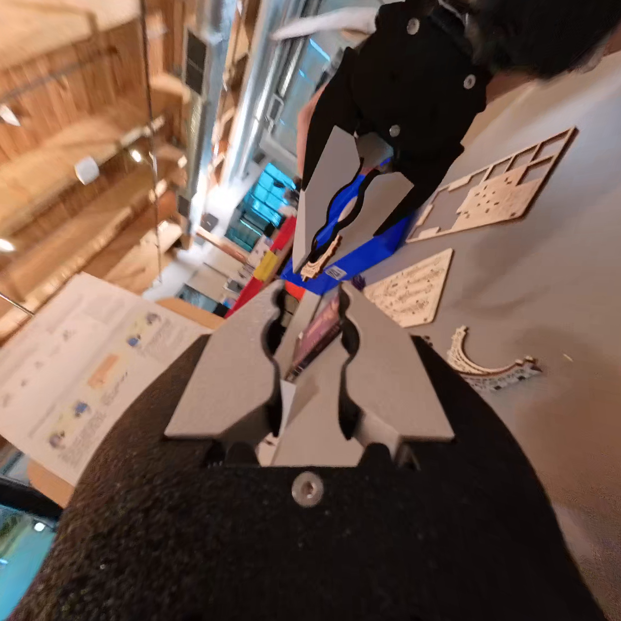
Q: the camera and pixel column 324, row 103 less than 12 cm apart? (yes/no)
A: no
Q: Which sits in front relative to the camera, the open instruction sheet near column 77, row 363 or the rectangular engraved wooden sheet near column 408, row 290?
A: rectangular engraved wooden sheet
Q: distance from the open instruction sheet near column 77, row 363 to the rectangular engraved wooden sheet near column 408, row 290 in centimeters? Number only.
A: 55.9
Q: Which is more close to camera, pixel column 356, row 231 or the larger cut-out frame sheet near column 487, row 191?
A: pixel column 356, row 231
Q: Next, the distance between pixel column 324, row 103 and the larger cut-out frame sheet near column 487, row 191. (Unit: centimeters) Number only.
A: 20.6
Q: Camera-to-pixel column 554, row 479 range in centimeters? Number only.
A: 11.5
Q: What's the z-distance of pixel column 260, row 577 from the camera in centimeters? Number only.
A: 4.0
